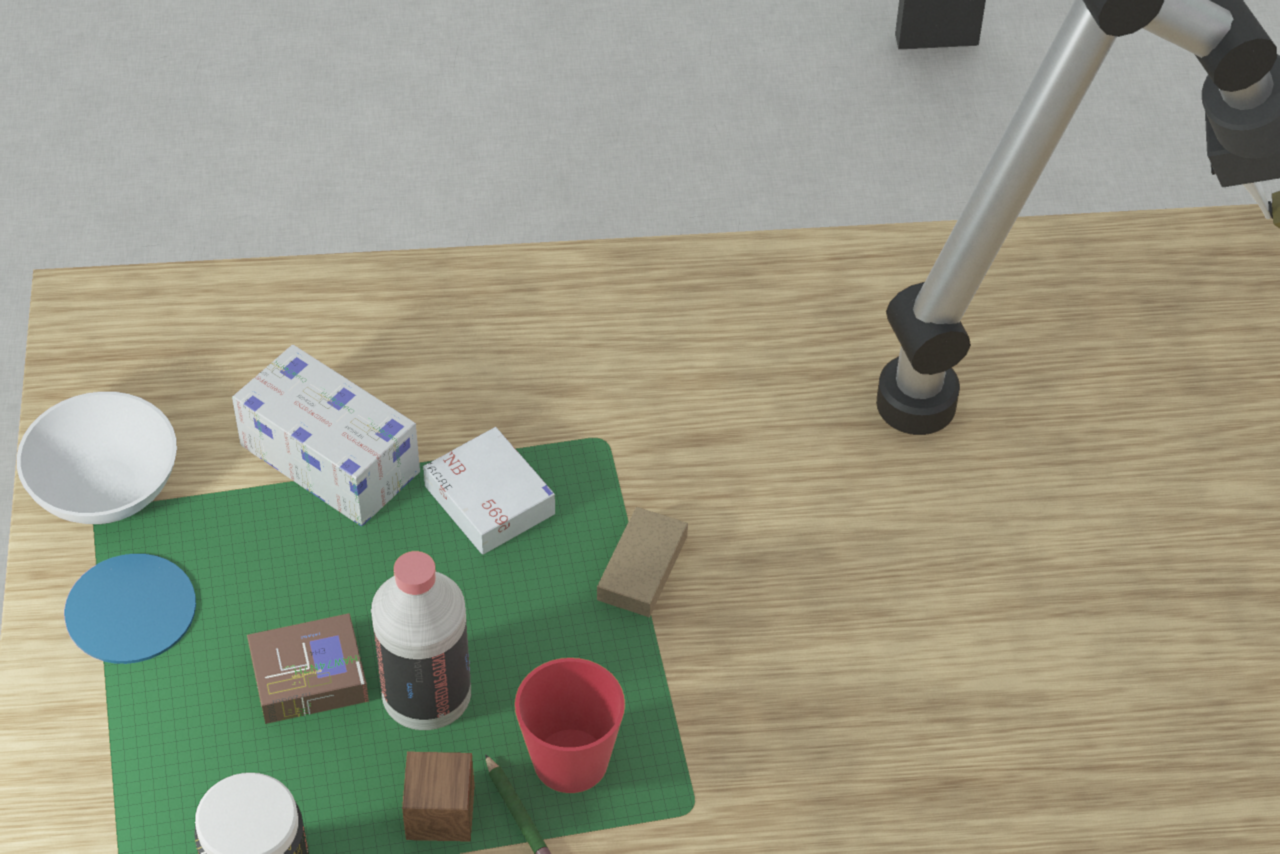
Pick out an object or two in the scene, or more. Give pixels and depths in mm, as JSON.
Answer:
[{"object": "box", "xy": [489, 490], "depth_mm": 2067}, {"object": "bottle", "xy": [422, 645], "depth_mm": 1864}]

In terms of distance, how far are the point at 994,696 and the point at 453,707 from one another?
0.425m

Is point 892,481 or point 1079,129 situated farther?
point 1079,129

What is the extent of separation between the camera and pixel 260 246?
10.472ft

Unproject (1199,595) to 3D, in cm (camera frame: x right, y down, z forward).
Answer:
(45.5, 13.7, 204.5)

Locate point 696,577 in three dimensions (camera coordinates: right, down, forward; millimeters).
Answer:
(46, 123, 2050)

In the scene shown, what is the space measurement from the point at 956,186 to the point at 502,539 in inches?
54.34

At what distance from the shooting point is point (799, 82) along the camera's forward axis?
3392 mm

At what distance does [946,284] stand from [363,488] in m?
0.500

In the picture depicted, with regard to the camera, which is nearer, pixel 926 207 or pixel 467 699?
pixel 467 699

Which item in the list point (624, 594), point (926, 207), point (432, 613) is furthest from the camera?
point (926, 207)

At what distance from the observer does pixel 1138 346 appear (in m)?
2.211

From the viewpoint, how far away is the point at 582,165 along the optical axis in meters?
3.289

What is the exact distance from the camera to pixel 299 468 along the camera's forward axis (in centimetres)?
208.2

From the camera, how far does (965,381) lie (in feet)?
7.163

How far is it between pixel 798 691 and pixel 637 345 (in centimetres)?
37.9

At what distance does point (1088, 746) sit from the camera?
1954mm

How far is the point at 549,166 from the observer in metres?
3.287
